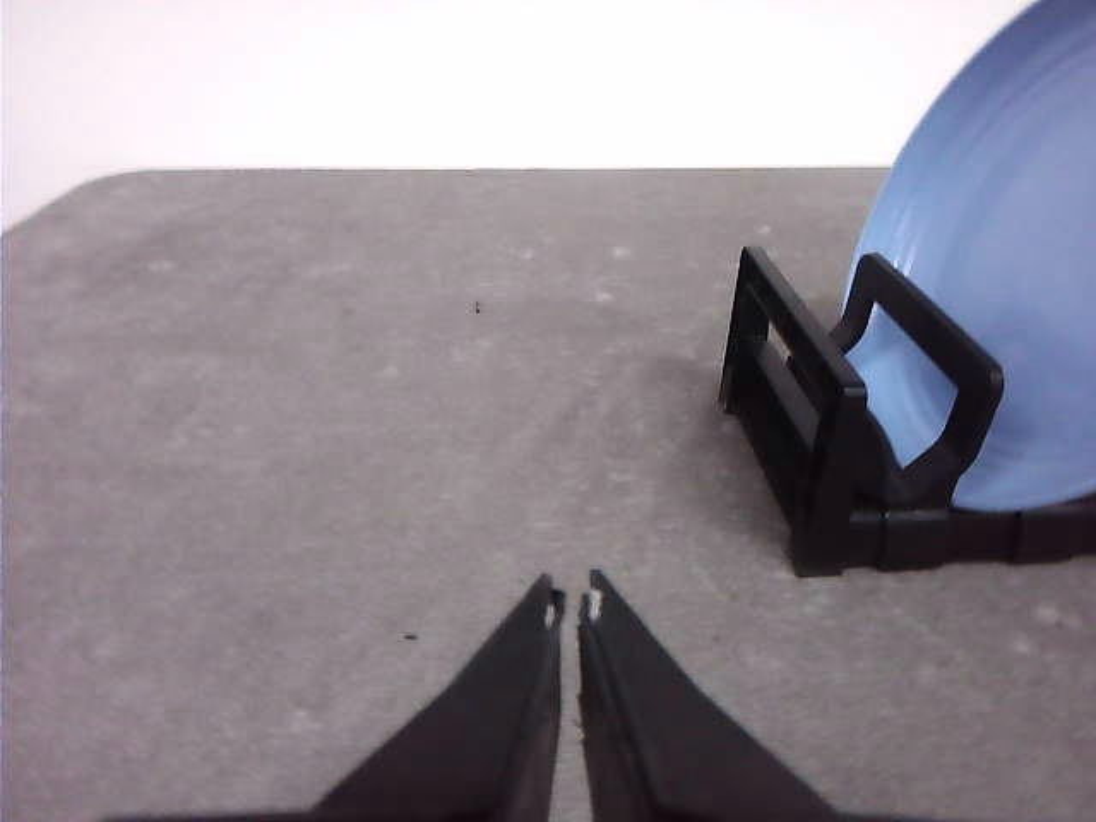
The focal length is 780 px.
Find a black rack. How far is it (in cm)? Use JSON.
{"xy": [858, 509], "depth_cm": 28.1}
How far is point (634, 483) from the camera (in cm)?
32.9
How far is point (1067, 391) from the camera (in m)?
0.279
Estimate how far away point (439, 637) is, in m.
0.259
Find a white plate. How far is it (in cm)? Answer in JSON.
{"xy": [983, 213], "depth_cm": 33.4}
